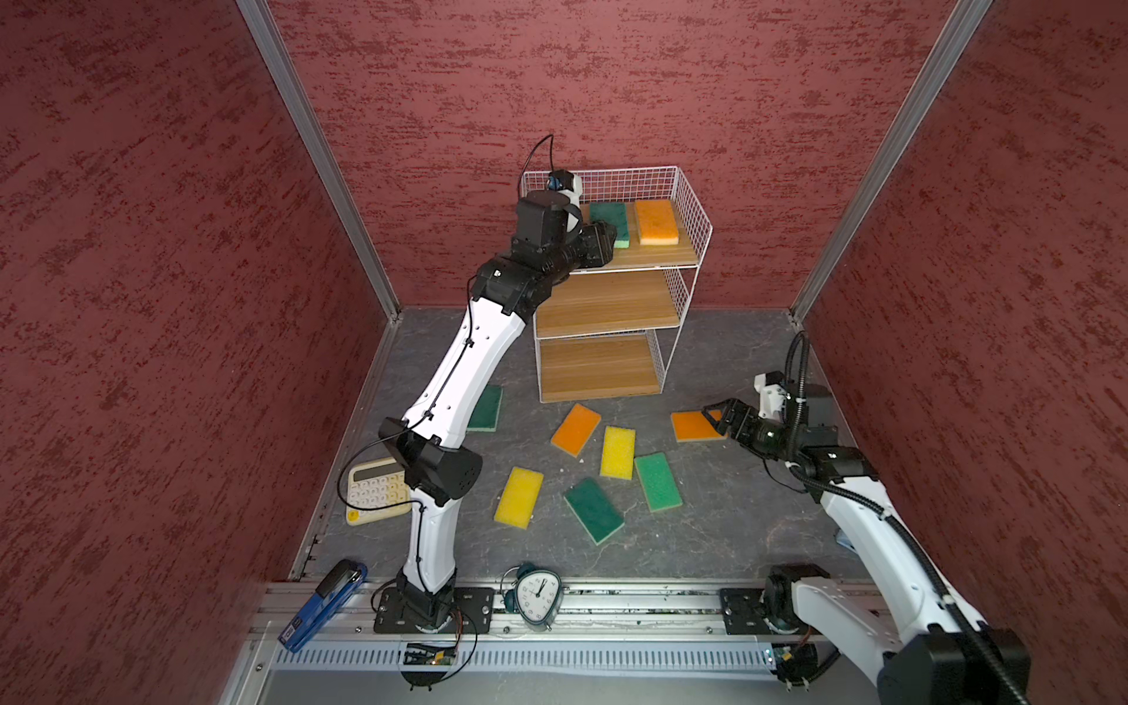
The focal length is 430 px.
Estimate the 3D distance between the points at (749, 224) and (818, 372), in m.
0.456
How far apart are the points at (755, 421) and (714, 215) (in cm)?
53.5
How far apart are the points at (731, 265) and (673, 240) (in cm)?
45.7
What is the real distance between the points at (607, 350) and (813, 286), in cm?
59.9
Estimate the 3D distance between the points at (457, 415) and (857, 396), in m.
0.974
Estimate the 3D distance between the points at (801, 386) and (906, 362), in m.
0.436
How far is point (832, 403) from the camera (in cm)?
61.1
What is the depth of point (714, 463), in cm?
94.6
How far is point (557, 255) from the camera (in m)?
0.597
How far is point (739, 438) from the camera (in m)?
0.714
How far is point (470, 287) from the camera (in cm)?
53.3
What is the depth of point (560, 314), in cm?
89.3
